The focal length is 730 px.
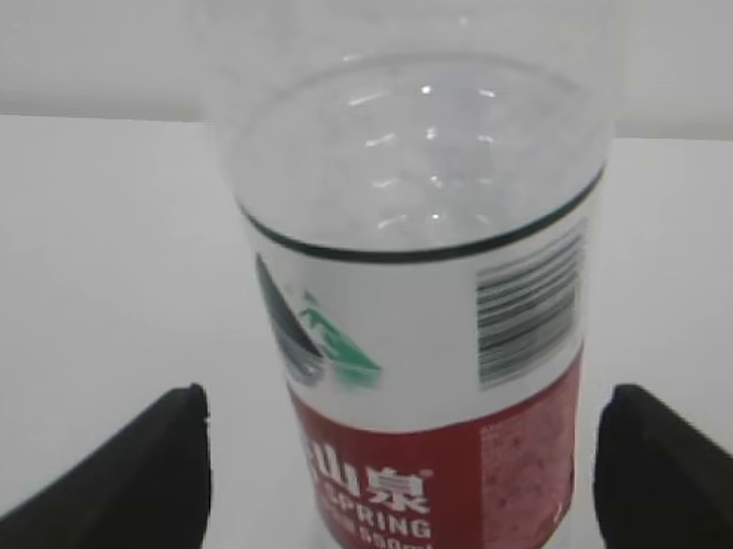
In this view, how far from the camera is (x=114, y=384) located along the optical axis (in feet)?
0.834

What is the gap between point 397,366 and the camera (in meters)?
0.115

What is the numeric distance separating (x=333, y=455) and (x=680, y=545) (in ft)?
0.219

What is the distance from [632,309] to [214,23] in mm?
251

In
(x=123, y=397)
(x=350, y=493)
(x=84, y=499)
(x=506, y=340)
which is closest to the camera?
(x=84, y=499)

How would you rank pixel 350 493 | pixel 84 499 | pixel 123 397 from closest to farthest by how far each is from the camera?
pixel 84 499 → pixel 350 493 → pixel 123 397

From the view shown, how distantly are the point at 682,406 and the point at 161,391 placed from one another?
166 millimetres

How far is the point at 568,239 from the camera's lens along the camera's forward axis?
281 mm

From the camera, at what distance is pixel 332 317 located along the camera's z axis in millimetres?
112

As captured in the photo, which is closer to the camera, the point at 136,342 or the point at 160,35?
the point at 136,342

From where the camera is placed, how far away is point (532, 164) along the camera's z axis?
338 mm

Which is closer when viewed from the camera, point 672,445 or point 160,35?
point 672,445

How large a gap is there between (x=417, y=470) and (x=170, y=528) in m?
0.047

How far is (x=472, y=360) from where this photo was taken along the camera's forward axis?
11.4 centimetres

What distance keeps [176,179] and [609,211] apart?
7.88 inches

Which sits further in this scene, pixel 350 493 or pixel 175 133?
pixel 175 133

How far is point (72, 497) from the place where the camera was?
0.086 metres

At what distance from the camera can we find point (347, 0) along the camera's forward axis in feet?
1.144

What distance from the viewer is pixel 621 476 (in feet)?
0.343

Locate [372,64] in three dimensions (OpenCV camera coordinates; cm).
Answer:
(0.3, -10.6, 36.8)

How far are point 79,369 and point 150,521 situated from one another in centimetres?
18.2

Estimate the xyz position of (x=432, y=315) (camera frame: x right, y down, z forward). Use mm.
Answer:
(10, 6, 107)

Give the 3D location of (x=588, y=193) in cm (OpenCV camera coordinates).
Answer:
(9.6, -3.5, 31.1)
